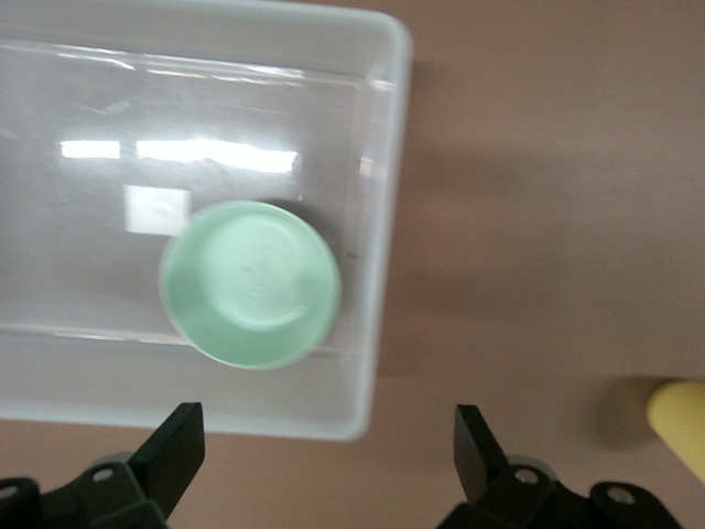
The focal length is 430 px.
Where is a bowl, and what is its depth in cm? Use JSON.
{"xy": [252, 285], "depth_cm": 34.1}
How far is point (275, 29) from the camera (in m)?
0.241
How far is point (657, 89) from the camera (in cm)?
31.7
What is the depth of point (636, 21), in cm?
30.5
